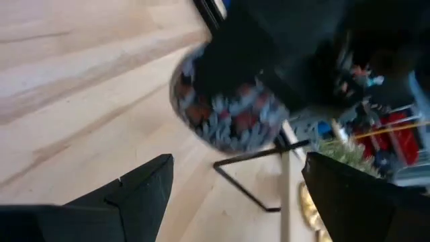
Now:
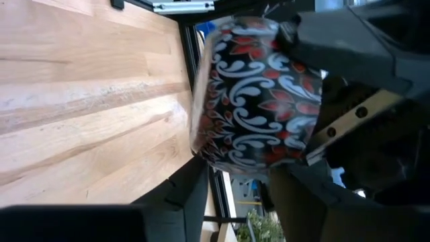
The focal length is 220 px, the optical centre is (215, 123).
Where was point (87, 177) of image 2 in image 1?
[129, 138]
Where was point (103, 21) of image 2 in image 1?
out of view
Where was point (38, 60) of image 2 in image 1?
[39, 36]
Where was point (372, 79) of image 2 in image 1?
moved
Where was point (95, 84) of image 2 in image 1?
[106, 49]
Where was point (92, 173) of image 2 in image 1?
[133, 134]
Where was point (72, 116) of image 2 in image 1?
[94, 84]
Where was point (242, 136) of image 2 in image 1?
moved
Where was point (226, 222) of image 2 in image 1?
[287, 151]
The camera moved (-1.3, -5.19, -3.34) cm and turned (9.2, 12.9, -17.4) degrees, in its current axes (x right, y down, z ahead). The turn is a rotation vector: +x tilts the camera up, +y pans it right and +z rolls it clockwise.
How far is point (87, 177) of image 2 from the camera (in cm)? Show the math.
Match in image 1: (129, 138)
Lens distortion: small
Without the rotation = (129, 138) rotated by (-9.2, -12.9, 17.4) degrees = (57, 139)
Shift in y = 139 - 177 = -38 px
Pixels from centre = 139 - 123 = 16 px
Depth = (focal length * move down - pixels from centre * move ahead) / shift = (220 * (-5.19) - 16 * (-3.34)) / (-38) = (-1141.8 - (-53.44)) / (-38) = -1088.36 / (-38) = 28.6 cm
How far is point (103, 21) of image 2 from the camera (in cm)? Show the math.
Match in image 1: out of view, so can't triangulate
Estimated depth ~ 34.4 cm
